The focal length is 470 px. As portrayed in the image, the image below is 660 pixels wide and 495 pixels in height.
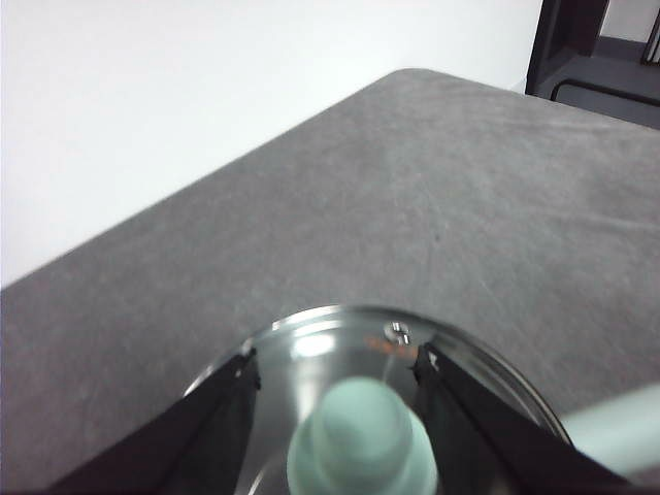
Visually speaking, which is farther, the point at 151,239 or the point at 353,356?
the point at 151,239

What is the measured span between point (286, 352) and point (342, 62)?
572 millimetres

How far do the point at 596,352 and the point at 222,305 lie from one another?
315mm

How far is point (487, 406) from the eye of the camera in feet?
0.285

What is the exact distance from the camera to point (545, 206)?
0.518 m

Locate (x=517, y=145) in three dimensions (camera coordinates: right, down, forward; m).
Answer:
(0.234, -0.133, 0.613)

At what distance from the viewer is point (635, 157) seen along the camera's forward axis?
58.4 cm

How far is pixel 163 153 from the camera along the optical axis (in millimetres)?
526

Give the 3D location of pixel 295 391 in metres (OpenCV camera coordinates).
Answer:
(-0.020, 0.069, 0.226)

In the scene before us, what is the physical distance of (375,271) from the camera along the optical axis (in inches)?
17.73

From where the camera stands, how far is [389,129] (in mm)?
656

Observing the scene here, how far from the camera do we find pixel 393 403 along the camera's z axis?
0.148m

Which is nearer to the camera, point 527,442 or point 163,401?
point 527,442

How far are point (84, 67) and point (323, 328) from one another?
35.9cm

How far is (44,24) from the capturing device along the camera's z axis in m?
0.387

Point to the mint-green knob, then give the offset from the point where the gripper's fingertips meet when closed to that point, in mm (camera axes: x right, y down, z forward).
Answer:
[363, 437], offset (7, 26, 14)

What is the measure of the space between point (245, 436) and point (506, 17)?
1179 millimetres
